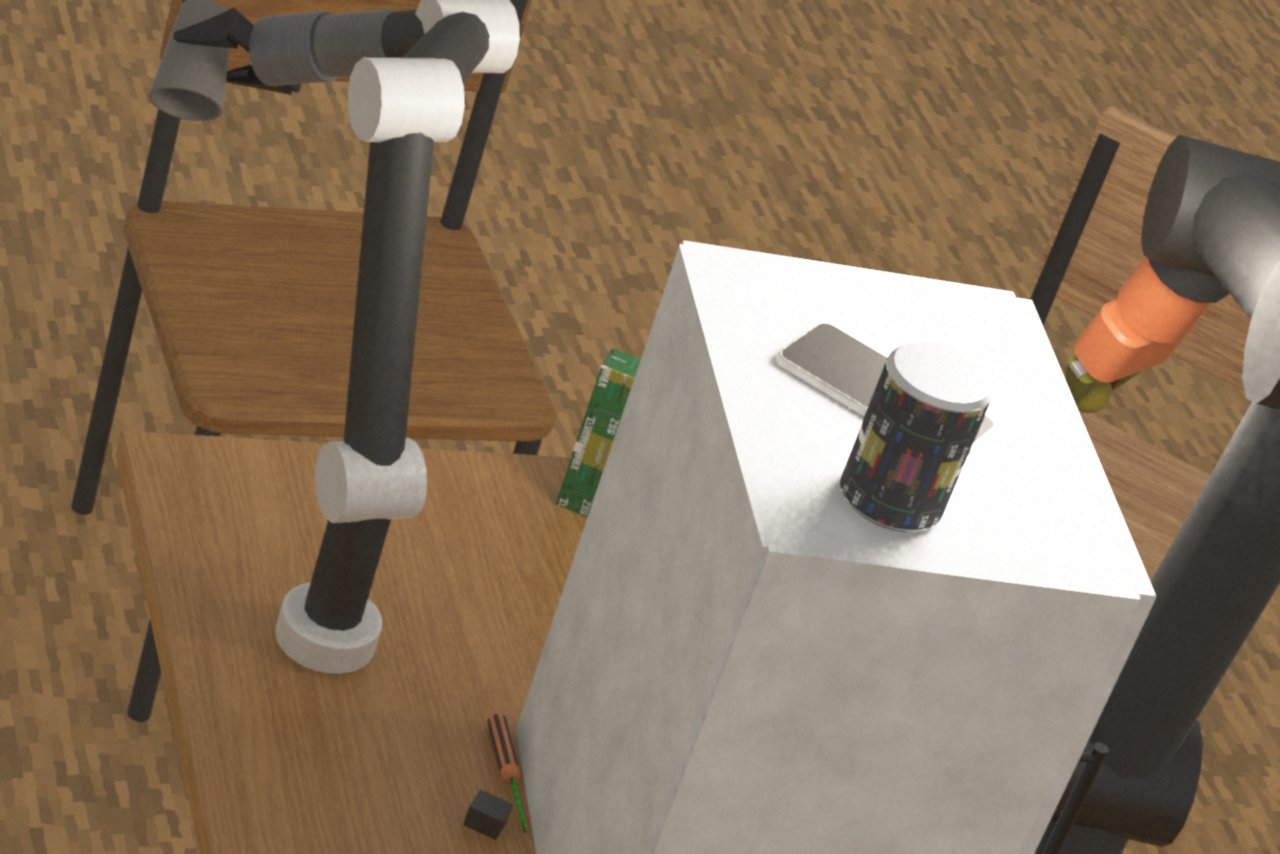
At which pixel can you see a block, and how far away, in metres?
(488,814), 2.478 metres

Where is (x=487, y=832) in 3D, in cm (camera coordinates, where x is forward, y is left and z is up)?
(248.6, 12.0, -32.0)

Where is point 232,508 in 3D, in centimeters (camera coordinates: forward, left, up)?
(273.3, 35.4, -7.1)

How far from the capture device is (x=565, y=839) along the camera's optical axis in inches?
94.94

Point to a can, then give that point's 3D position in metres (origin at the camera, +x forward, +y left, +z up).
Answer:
[916,436], at (2.059, -0.181, -0.006)

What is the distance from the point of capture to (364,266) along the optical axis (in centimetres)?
246.0

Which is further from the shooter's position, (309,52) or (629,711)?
(309,52)

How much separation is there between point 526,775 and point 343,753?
15.0 cm

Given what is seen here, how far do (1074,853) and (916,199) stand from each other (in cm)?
282.3

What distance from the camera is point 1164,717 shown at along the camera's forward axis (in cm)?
237.5

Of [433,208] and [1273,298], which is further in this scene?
[433,208]

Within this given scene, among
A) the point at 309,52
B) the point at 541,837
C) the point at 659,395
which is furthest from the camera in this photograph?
the point at 309,52

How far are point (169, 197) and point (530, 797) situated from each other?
7.362 feet

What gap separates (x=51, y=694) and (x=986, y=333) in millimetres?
1678

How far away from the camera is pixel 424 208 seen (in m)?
2.452

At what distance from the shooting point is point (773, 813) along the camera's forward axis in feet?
7.203

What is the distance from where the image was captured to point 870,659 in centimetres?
212.0

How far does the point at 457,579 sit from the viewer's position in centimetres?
274.0

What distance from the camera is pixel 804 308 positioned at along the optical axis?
90.71 inches
